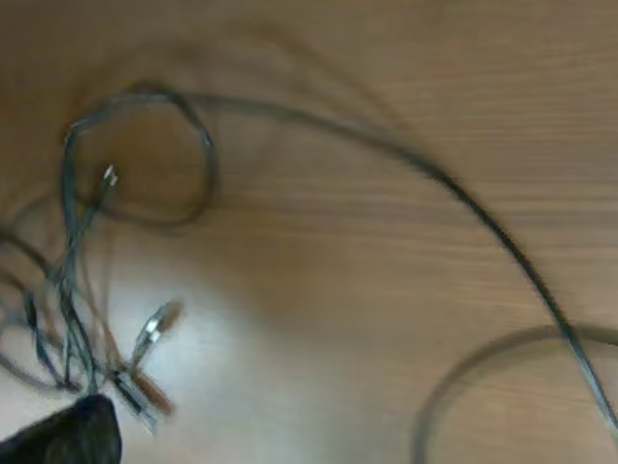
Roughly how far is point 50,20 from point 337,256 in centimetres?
20.7

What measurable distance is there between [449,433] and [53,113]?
291 millimetres

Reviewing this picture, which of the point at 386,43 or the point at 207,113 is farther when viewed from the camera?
the point at 207,113

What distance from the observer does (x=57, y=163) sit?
0.356m

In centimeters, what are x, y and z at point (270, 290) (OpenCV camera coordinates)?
(-1.9, 3.2, 29.6)

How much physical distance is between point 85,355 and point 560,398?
33.8 centimetres

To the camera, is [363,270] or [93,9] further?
[93,9]

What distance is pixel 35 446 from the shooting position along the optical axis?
0.258 feet

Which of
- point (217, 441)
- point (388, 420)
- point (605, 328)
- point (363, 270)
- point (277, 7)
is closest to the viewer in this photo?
point (605, 328)

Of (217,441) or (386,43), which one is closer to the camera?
(386,43)

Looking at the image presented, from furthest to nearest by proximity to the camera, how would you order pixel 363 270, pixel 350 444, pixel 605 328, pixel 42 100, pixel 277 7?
pixel 42 100 → pixel 350 444 → pixel 363 270 → pixel 277 7 → pixel 605 328

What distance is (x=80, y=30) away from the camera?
0.304 metres

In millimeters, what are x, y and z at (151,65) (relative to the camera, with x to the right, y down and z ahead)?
(-79, -85, 286)

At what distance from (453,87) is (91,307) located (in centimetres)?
29.9

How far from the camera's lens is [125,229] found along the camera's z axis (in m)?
0.343

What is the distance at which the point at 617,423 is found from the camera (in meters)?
0.215

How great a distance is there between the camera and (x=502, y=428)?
0.811ft

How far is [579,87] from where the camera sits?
18.0 cm

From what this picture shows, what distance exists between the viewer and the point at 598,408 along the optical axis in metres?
0.217

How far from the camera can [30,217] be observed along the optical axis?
0.393 meters

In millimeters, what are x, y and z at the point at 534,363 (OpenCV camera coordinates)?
(100, 58, 227)

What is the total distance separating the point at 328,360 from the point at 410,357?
0.049 metres

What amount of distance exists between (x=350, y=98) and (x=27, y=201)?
0.261 metres
